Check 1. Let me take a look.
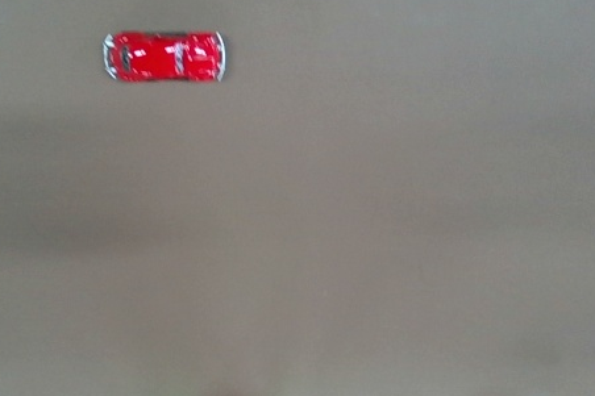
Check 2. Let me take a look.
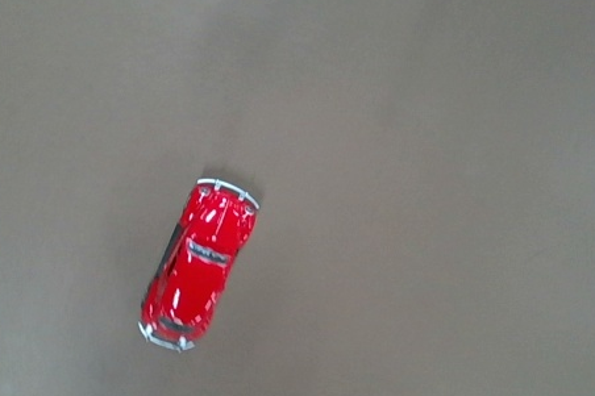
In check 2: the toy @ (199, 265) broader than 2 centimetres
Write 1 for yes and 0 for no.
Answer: 1
